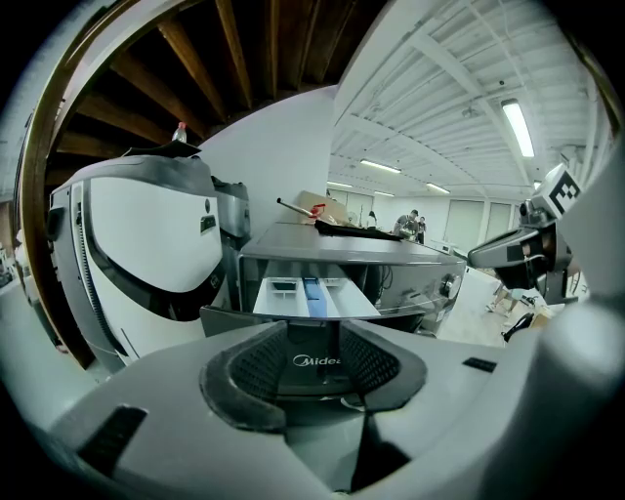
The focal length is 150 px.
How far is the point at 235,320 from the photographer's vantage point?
99 mm

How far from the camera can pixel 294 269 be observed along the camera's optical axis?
22.9 centimetres

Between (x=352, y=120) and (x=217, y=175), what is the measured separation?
2.21m

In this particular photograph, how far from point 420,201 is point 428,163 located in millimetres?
2348

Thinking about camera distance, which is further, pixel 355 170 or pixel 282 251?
pixel 355 170

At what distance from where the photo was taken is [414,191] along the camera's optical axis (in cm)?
442.1

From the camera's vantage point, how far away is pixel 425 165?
9.344 ft

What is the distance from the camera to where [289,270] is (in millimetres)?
230

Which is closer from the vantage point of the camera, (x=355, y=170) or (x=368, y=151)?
(x=368, y=151)

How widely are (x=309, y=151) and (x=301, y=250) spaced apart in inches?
62.89

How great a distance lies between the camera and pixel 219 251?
1.993 ft

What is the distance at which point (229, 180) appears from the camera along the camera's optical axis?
4.270 feet

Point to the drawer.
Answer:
(310,292)

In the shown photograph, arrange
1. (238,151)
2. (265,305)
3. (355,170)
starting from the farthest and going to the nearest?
(355,170) > (238,151) > (265,305)

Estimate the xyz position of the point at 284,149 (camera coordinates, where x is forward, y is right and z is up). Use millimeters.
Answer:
(1359, -309, 1045)

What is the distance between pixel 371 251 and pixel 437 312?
0.859 ft

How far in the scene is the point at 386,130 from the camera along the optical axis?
201.7 cm

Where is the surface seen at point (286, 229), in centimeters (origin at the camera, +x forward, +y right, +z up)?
(48.1, -9.1, 6.5)
